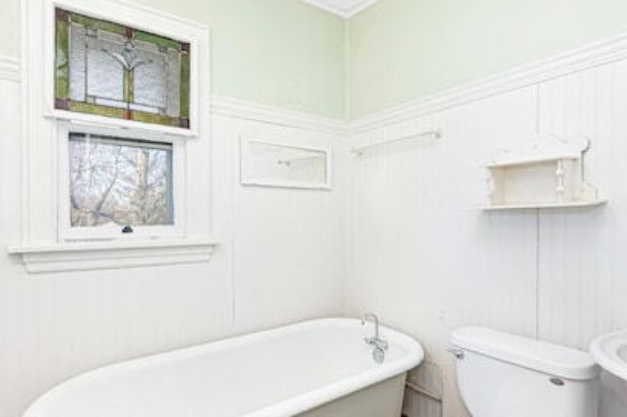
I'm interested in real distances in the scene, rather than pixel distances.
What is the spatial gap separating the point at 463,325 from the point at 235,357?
1161 mm

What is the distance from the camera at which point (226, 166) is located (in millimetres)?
2342

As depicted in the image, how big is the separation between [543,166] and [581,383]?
87cm

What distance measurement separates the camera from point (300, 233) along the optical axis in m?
2.58

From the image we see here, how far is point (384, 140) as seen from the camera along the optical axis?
2.47m

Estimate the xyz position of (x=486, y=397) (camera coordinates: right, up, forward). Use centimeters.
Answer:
(69, -76, 157)

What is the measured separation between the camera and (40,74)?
1896 mm

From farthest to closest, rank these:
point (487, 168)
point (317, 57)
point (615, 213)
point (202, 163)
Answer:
point (317, 57), point (202, 163), point (487, 168), point (615, 213)

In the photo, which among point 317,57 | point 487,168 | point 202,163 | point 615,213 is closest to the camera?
point 615,213

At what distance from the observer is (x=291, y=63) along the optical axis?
2.58 m

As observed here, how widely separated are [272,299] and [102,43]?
4.95 ft

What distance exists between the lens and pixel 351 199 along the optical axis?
2.74m

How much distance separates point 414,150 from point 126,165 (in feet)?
4.74

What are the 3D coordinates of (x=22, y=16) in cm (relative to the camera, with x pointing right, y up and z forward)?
(-115, 77, 187)

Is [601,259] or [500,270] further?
[500,270]

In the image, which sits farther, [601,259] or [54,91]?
[54,91]

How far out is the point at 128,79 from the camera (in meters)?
2.08

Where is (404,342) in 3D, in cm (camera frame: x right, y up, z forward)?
(48, -69, 208)

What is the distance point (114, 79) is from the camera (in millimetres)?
2052

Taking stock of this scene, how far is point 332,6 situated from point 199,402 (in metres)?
2.40

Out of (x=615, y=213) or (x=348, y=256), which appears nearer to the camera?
(x=615, y=213)

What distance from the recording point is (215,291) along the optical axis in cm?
227

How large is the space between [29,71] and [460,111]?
74.0 inches
